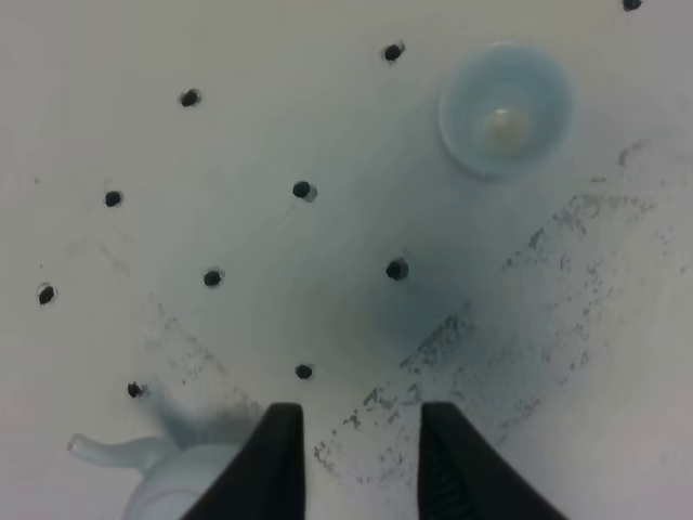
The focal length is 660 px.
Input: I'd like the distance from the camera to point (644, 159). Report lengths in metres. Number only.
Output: 0.306
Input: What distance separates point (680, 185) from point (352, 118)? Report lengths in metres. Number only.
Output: 0.158
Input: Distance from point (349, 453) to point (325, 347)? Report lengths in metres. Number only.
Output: 0.053
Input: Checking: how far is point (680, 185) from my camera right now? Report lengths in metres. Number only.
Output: 0.302
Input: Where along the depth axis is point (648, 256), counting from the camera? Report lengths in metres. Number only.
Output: 0.304
